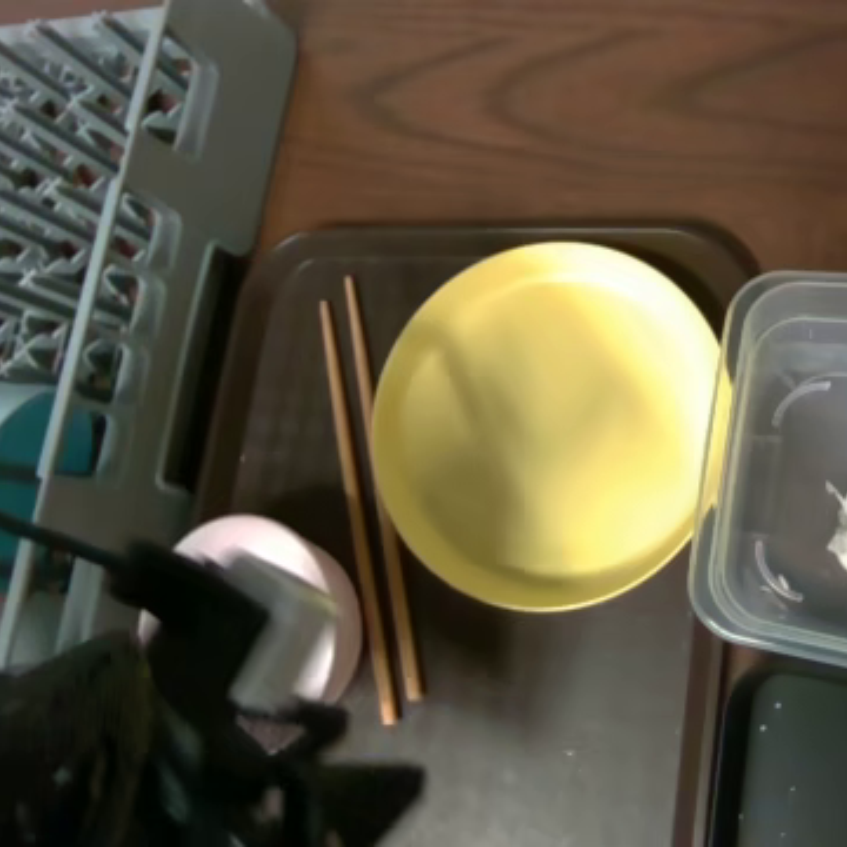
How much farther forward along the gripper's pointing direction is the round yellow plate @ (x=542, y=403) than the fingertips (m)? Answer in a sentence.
Projected onto the approach axis, the distance from the fingertips to the round yellow plate @ (x=542, y=403) comes to 0.296 meters.
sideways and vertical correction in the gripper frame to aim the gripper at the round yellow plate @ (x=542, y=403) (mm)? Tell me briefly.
Shift 11 millimeters right and 87 millimeters down.
